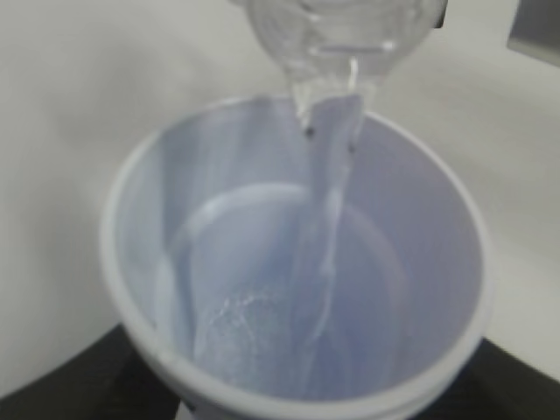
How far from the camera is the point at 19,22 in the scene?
1.111ft

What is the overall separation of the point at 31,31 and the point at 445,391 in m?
0.372

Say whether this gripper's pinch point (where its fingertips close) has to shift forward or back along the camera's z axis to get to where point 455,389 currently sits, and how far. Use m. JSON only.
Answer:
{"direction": "back", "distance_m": 0.046}

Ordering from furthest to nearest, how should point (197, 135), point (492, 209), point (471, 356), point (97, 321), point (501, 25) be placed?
point (501, 25) > point (492, 209) > point (97, 321) > point (197, 135) > point (471, 356)

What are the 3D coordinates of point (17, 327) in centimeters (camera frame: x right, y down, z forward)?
(-11.3, 5.7, 18.7)

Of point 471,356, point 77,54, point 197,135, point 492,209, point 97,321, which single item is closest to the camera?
point 471,356

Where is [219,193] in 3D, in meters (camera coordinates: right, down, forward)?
(-0.016, -0.001, 0.116)

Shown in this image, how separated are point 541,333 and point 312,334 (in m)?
0.125

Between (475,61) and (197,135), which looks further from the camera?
(475,61)

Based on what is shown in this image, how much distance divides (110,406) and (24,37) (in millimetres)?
345

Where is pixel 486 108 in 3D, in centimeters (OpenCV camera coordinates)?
(14.5, -6.2, 30.5)

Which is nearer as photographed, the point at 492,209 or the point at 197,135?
the point at 197,135

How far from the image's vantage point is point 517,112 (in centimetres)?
30.5

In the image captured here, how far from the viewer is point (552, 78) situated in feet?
1.097

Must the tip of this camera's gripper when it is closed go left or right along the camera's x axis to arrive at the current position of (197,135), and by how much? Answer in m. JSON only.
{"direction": "left", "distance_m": 0.022}

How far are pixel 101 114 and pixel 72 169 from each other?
0.160 feet

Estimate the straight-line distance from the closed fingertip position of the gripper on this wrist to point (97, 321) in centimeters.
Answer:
11.1

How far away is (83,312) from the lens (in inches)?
7.60

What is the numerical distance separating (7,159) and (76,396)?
227 mm

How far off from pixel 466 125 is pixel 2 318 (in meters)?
0.286

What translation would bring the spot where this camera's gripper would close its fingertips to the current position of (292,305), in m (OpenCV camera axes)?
(0.002, 0.004, 0.021)

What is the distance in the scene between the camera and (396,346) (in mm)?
105

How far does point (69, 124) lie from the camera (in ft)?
0.886

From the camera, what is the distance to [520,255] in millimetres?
228

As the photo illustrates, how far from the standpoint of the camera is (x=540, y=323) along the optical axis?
0.667 ft

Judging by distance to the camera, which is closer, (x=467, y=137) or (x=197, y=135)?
(x=197, y=135)

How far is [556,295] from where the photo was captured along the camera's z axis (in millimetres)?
213
